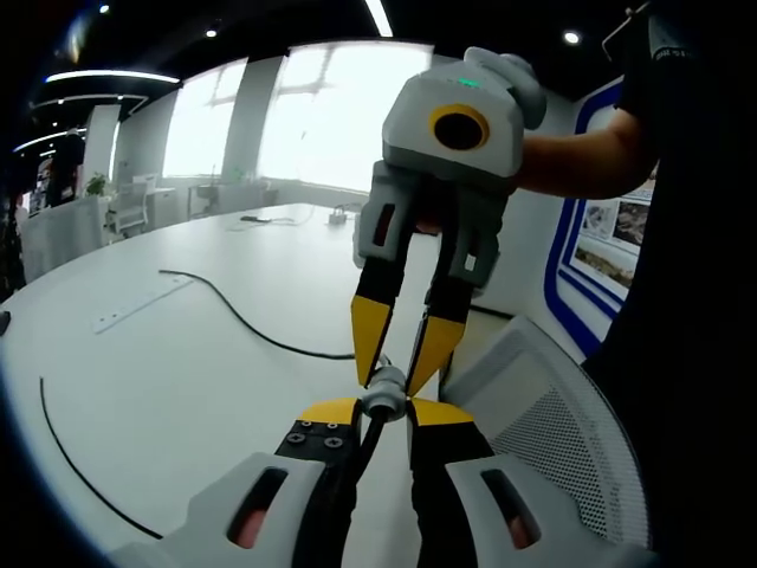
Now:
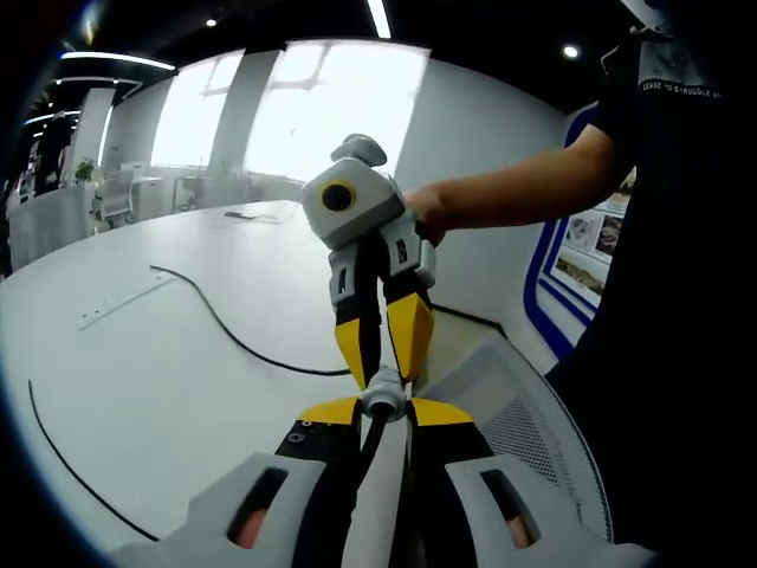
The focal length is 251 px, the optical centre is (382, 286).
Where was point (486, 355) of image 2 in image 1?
[517, 342]
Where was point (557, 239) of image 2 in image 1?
[575, 228]
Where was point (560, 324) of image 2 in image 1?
[582, 315]
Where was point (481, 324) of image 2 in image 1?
[499, 317]
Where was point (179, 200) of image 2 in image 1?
[194, 209]
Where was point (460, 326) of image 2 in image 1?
[482, 321]
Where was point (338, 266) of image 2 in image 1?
moved
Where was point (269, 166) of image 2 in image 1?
[282, 170]
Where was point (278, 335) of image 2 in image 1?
[299, 330]
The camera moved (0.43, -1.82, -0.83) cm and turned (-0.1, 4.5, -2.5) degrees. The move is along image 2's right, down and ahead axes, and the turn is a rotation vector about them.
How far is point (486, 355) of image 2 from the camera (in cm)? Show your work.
Same point in image 1: (517, 342)
Lens distortion: too large to triangulate
Depth by eye ≈ 30.1 cm
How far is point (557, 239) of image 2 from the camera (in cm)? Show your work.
Same point in image 1: (575, 228)
Lens distortion: too large to triangulate
Depth by eye ≈ 166.9 cm
